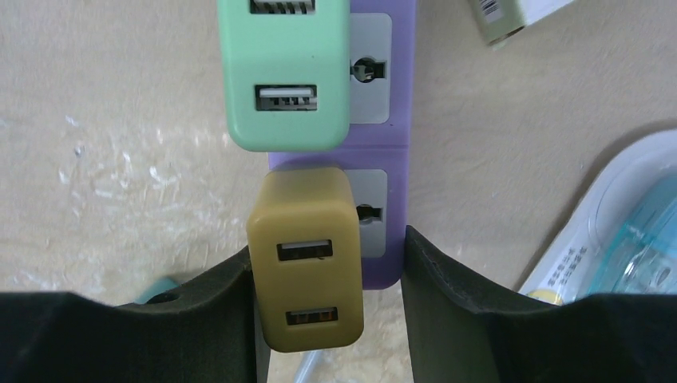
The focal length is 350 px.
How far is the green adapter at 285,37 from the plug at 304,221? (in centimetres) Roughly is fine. 4
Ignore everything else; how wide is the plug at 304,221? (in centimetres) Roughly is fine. 3
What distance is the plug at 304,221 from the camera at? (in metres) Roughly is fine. 0.09
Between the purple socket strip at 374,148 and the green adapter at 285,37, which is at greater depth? purple socket strip
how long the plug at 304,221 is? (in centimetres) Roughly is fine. 5
